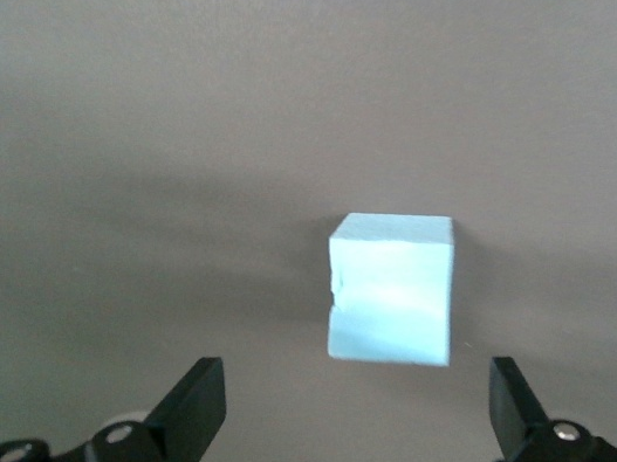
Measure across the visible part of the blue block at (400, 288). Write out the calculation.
Real span ≈ 5.6 cm
Edge pixels: (331, 286), (449, 291)
Span in the image = √((449 − 331)² + (291 − 286)²) = 118 px
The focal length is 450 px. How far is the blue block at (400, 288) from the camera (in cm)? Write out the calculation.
Depth = focal length × real span ÷ span in the image = 450 × 5.6 ÷ 118 = 21.4 cm
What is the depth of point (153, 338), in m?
0.299
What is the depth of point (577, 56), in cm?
23.8
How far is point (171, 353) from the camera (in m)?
0.300
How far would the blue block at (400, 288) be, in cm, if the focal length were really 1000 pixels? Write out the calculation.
Depth = focal length × real span ÷ span in the image = 1000 × 5.6 ÷ 118 = 47.5 cm
